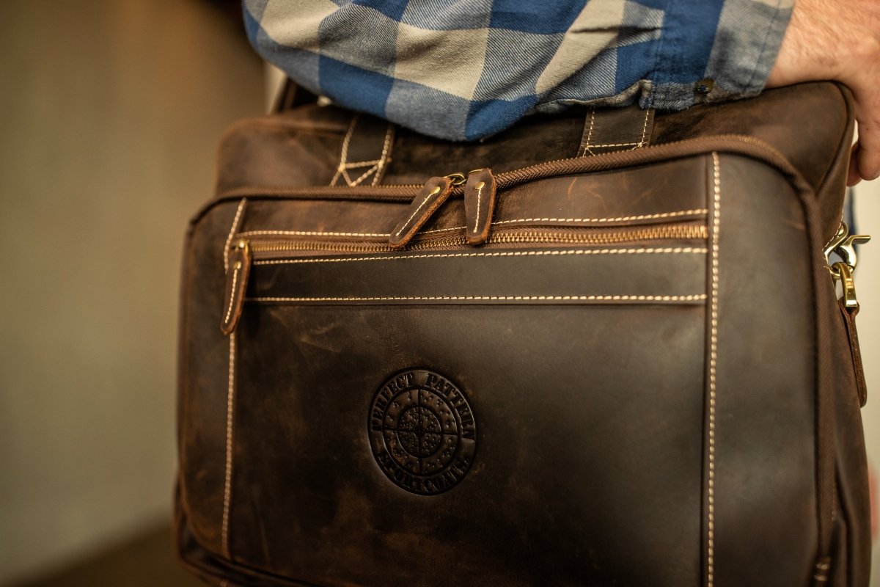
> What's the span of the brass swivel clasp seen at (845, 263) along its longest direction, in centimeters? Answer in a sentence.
Along its longest axis, the brass swivel clasp seen at (845, 263) measures 5.2 centimeters.
